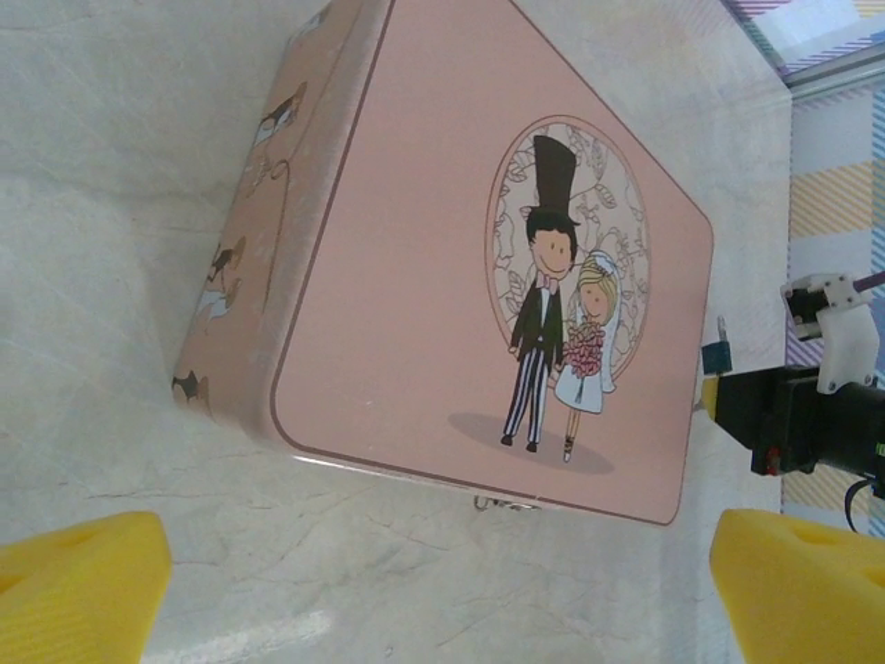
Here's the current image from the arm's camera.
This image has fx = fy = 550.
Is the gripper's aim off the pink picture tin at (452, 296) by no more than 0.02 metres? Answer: Yep
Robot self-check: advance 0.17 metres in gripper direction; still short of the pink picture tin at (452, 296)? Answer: Nope
